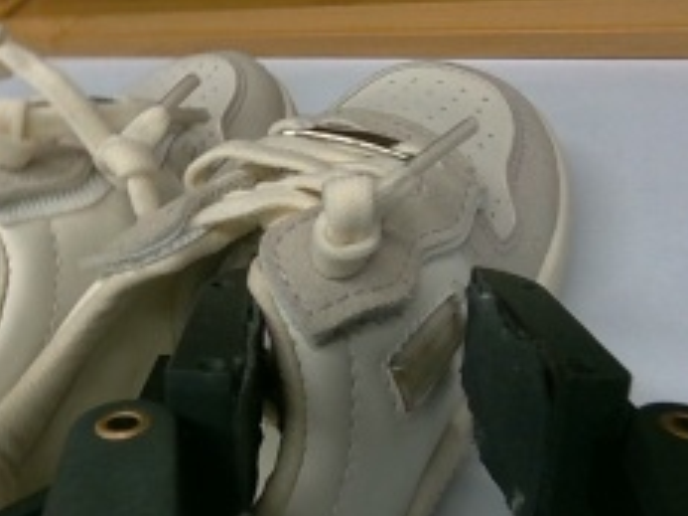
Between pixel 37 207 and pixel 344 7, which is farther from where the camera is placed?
pixel 344 7

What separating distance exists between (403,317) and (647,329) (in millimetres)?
74

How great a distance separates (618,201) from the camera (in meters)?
0.169

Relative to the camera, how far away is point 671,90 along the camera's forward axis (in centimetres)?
19.0

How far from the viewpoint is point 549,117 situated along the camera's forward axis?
0.641 feet

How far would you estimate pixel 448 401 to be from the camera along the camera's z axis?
109 mm

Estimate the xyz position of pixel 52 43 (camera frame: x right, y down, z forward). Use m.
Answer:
(-0.136, -0.100, 0.296)

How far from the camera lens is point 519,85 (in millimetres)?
208

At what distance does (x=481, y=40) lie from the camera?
21.8cm

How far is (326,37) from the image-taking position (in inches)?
9.40

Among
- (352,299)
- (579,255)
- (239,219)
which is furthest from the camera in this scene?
(579,255)

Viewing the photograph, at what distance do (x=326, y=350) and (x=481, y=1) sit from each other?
0.177m

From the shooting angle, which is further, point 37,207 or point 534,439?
point 37,207

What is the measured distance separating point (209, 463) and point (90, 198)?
66 mm

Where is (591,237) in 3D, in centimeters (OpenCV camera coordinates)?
(6.1, -0.5, 16.4)

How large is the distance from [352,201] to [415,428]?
1.43 inches

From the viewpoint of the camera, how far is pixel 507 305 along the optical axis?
0.089 m

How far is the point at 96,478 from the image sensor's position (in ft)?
0.198

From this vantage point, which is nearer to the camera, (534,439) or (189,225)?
(534,439)

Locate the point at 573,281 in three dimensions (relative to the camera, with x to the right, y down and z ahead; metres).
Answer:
(0.053, 0.006, 0.154)

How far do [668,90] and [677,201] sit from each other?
4.4cm

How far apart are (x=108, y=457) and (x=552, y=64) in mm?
190

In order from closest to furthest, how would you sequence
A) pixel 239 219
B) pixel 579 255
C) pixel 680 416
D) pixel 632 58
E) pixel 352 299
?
pixel 680 416 < pixel 352 299 < pixel 239 219 < pixel 579 255 < pixel 632 58
